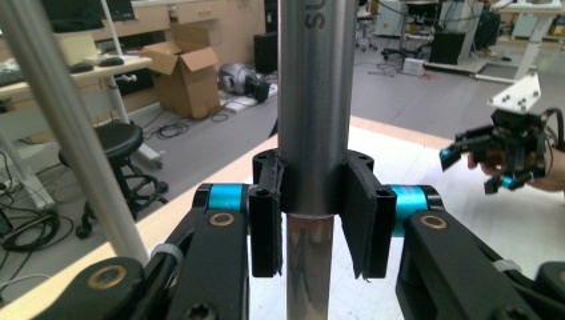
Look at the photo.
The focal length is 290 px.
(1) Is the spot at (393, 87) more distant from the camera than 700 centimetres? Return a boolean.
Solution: False
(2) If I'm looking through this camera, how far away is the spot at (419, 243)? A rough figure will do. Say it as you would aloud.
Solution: Seven centimetres.
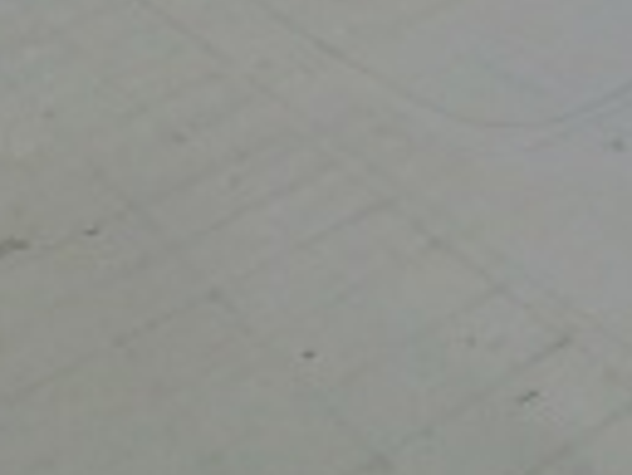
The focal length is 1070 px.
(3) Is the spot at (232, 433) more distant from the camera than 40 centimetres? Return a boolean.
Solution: False
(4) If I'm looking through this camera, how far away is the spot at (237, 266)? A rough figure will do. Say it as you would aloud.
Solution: Twenty-four centimetres.
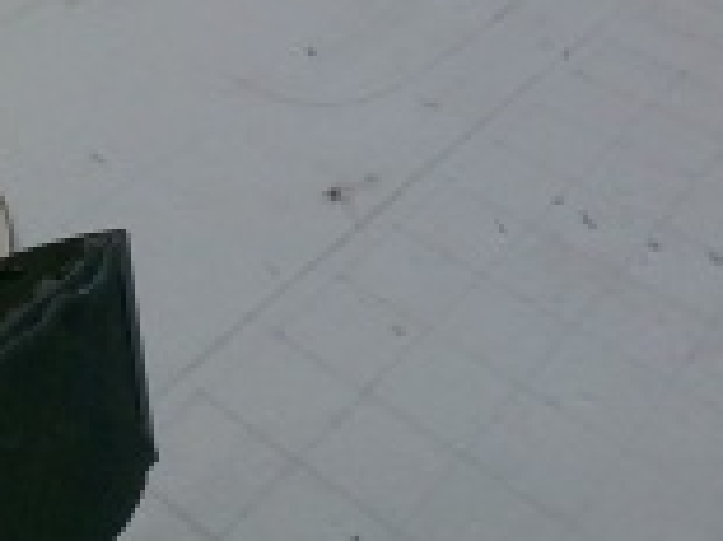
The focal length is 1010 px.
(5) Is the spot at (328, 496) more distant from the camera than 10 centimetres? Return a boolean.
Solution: True
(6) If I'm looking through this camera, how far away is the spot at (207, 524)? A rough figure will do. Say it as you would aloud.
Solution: Eighteen centimetres.
